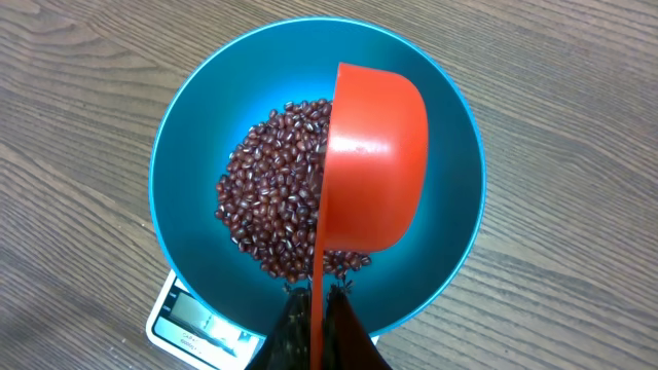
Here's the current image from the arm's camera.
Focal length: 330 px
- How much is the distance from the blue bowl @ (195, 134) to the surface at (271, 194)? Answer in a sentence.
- I get 2.2in.
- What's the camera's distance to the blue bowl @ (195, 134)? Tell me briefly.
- 7.6in from the camera.
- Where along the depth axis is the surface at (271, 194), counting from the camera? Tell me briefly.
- Roughly 8.2in.
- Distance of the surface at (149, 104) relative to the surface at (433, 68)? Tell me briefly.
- About 9.4in, straight-line.
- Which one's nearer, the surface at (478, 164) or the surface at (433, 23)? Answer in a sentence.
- The surface at (478, 164) is nearer the lens.
